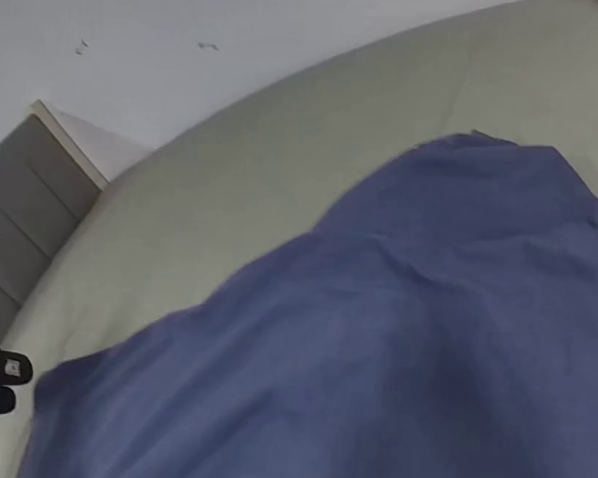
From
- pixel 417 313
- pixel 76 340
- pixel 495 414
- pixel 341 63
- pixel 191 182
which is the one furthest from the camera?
pixel 341 63

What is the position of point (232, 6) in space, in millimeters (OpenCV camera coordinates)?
(-183, -552, 919)

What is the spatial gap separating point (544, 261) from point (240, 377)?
21.4cm

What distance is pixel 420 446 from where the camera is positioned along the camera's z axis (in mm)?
182

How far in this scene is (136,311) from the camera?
470mm

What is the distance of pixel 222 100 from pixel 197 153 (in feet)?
1.00

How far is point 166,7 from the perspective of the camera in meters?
0.95

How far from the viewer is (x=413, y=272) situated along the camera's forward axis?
0.26 m

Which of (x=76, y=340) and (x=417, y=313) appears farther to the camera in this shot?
(x=76, y=340)

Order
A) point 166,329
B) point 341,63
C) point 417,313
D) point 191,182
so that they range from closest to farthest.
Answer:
point 417,313, point 166,329, point 191,182, point 341,63

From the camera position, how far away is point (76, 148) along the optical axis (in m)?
1.27

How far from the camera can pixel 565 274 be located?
0.670 feet

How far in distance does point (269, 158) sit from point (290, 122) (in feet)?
0.36

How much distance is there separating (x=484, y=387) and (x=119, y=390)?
0.33 meters

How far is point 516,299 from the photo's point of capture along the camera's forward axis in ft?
0.69

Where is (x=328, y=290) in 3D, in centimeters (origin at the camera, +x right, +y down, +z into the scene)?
(2.0, 3.5, 28.9)

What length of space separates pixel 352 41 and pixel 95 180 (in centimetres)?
90.6

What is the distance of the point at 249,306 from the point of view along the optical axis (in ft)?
1.06

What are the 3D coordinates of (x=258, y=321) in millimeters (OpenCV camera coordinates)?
(-30, 60, 306)

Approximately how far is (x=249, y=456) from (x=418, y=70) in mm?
558

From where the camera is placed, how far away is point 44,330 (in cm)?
66.6

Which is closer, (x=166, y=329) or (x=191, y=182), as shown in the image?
(x=166, y=329)

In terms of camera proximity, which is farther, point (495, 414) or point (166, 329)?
point (166, 329)
